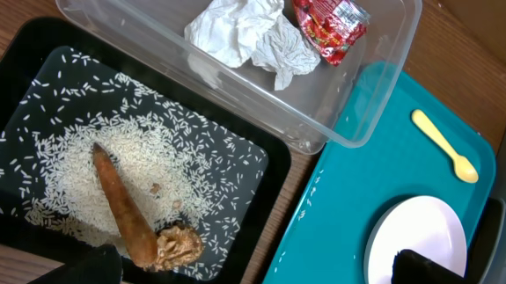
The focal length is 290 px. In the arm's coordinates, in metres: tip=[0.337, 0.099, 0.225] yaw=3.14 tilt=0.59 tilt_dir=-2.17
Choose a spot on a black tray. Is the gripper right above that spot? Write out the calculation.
Black tray: pixel (11, 71)
Where the gripper would land: (183, 193)
Error right in the image ≈ -0.147 m
Error up in the image ≈ 0.111 m
Image right, in the arm's axes = (cos(yaw), sin(yaw)) = (cos(3.14), sin(3.14)) = (-1.000, 0.002)
Image up, in the arm's axes = (-sin(yaw), cos(yaw)) = (-0.002, -1.000)
Move = error right × image right + error up × image up = -0.147 × (-1.000, 0.002) + 0.111 × (-0.002, -1.000) = (0.147, -0.111) m
New position = tip + move = (0.337, 0.099) + (0.147, -0.111) = (0.484, -0.012) m
Distance to move = √(0.147² + (-0.111)²) = 0.184 m
Lined up (within 0.02 m)? 0.184 ≥ 0.02, so no
